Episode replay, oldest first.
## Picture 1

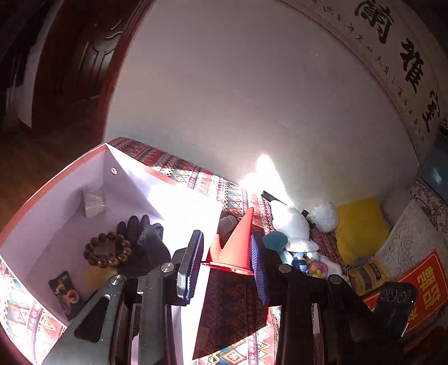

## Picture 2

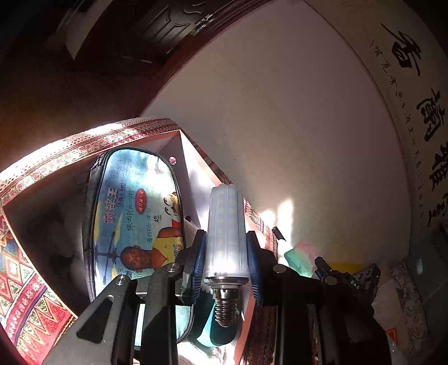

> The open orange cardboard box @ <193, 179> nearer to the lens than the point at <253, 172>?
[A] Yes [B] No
A
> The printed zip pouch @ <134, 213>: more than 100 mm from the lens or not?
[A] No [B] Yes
B
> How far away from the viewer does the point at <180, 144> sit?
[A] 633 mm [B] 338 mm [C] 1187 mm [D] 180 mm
B
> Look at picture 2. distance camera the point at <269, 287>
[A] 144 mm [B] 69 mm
B
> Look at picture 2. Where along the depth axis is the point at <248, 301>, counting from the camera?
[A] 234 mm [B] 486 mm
A
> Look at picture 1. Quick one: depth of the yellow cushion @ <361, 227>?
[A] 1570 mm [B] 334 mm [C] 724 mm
C
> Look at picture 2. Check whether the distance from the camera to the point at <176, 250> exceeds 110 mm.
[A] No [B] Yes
B
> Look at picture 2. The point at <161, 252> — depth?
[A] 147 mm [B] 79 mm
A
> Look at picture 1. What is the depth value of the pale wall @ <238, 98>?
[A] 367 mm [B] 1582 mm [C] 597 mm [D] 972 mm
C
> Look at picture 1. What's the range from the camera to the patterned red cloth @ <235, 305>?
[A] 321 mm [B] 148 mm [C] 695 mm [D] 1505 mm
A
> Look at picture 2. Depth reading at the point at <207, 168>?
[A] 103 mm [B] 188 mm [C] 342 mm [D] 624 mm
C
